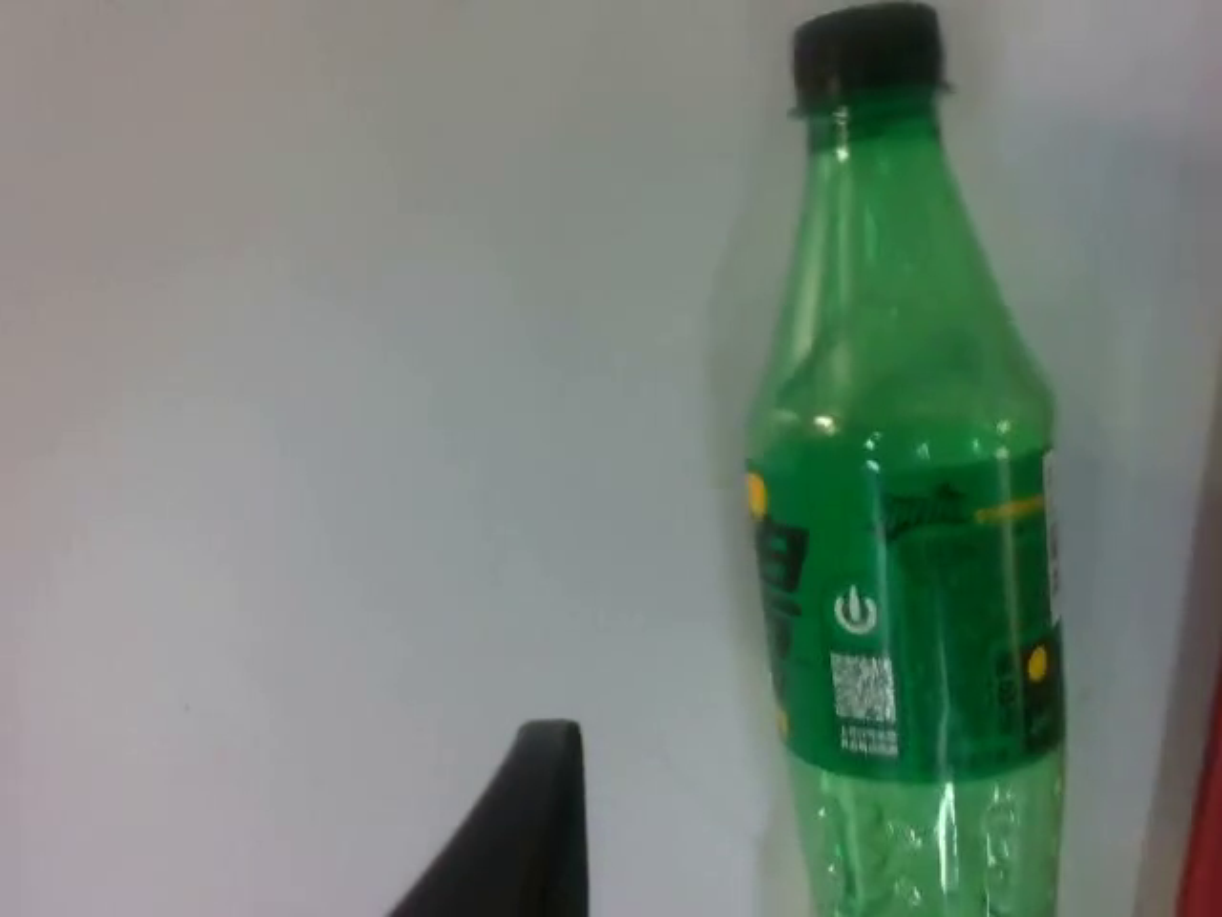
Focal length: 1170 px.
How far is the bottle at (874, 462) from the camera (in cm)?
22.9
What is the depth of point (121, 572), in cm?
27.8
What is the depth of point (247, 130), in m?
0.27
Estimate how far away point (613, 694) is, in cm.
28.5
